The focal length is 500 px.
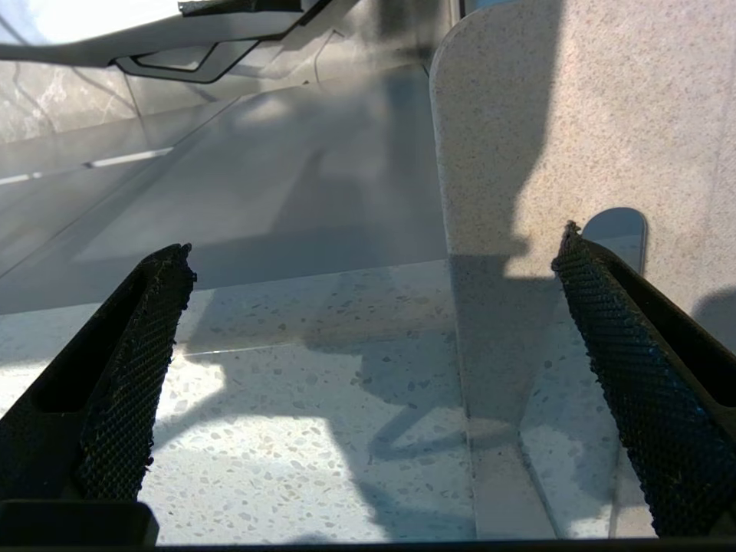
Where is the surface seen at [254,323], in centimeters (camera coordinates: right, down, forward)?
(-3.7, 1.6, 15.9)

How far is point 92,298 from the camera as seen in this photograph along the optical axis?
0.238 metres

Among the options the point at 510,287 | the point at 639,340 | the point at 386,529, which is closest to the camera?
the point at 639,340

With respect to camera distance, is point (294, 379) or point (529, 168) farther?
point (294, 379)

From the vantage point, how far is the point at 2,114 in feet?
2.894

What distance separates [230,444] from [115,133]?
2.261 ft

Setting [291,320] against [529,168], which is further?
[291,320]

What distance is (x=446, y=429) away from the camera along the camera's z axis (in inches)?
6.43

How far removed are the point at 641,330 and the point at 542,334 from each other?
53mm

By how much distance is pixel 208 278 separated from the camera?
0.239 metres

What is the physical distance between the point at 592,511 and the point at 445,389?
0.075m

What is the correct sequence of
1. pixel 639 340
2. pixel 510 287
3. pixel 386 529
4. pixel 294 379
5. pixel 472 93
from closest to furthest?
pixel 639 340, pixel 472 93, pixel 510 287, pixel 294 379, pixel 386 529

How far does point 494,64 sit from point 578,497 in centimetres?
14.5

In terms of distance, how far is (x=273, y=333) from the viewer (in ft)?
0.501

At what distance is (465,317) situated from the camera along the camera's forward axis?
138 mm

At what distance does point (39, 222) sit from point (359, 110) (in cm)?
33.4

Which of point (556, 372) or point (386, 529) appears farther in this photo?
point (386, 529)

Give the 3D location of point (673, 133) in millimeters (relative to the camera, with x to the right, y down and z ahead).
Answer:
(66, -31, 112)

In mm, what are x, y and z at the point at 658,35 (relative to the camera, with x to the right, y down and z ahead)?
(57, -48, 103)

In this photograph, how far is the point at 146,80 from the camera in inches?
33.24

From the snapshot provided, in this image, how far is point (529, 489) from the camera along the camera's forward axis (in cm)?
17.2

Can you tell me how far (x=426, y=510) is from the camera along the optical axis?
18.3 centimetres

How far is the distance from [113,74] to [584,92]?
946 mm
